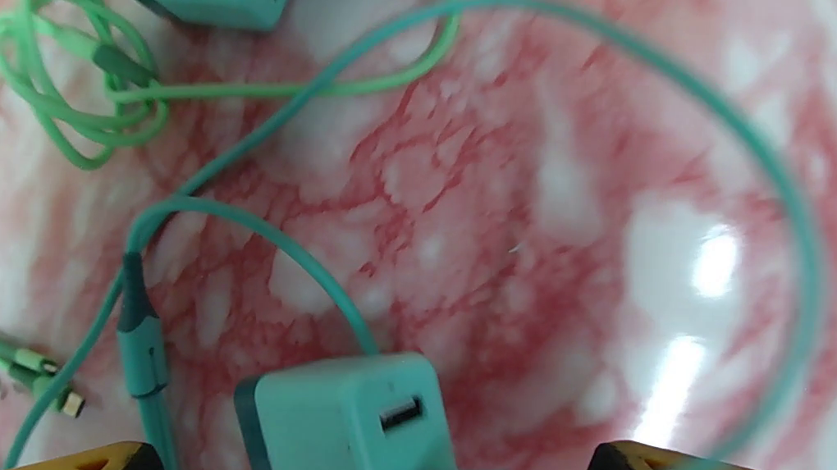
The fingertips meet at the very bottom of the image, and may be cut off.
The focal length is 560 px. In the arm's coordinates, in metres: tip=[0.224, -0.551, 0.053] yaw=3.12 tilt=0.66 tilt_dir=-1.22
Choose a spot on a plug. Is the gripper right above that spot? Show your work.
Plug: at (341, 435)
Spot straight below the gripper: (346, 456)
Gap right in the picture: about -0.001 m
Gap up in the picture: about 0.004 m
Picture right, in the arm's axes = (cos(yaw), sin(yaw)) = (cos(3.12), sin(3.12)) = (-1.000, 0.022)
Picture up, in the arm's axes = (-sin(yaw), cos(yaw)) = (-0.022, -1.000)
Move = gap right * picture right + gap up * picture up = -0.001 * (-1.000, 0.022) + 0.004 * (-0.022, -1.000) = (0.001, -0.004) m
Goal = tip + move = (0.224, -0.551) + (0.001, -0.004) = (0.225, -0.555) m
Length of the move = sqrt(0.001^2 + (-0.004)^2) = 0.004 m
Lined up (within 0.02 m)? 0.004 < 0.02, so yes
